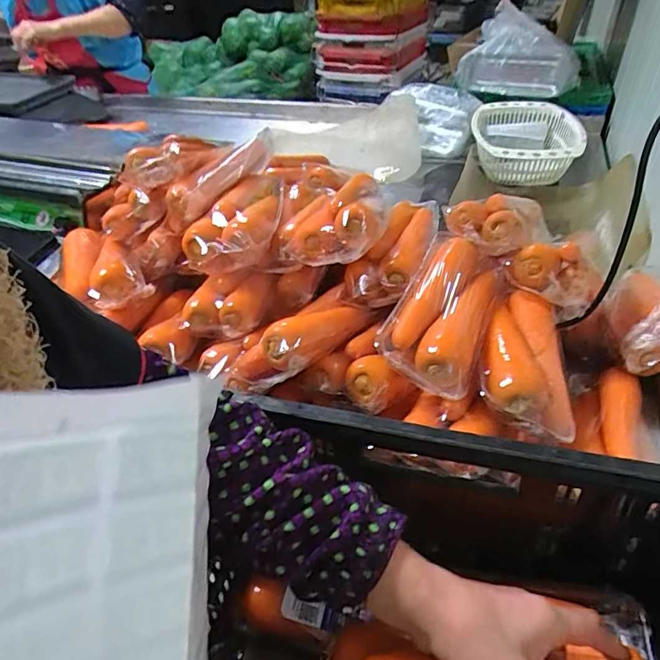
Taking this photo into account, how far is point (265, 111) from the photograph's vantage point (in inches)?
54.20

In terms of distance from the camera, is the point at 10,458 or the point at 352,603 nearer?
the point at 10,458

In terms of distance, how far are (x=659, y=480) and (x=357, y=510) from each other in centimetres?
21.1

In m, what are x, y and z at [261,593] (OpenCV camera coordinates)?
(-0.066, 0.253, 0.465)

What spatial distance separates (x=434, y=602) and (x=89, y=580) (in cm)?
23.4

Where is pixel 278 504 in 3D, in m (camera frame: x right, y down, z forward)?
(-0.032, 0.108, 0.299)

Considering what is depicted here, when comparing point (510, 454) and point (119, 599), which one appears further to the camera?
point (510, 454)

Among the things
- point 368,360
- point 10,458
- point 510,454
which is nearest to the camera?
point 10,458

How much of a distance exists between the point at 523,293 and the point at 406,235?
15.0 centimetres

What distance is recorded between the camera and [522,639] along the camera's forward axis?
287 mm

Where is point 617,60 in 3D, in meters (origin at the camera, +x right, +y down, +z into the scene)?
(0.747, -0.702, 1.259)

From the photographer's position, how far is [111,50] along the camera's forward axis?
1484 millimetres

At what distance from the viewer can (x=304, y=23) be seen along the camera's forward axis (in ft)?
7.64

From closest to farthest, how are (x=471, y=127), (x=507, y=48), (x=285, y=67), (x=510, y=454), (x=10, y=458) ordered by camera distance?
(x=10, y=458), (x=510, y=454), (x=471, y=127), (x=507, y=48), (x=285, y=67)

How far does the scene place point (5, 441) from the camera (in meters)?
0.10

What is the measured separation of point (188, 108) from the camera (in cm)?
149.8

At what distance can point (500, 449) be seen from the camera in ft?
1.19

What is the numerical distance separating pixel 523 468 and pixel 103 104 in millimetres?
1582

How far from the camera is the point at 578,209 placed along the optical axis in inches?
35.75

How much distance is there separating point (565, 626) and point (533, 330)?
28.0 centimetres

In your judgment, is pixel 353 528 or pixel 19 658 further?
pixel 353 528

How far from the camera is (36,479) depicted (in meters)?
0.10

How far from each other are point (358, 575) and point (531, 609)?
0.11 meters
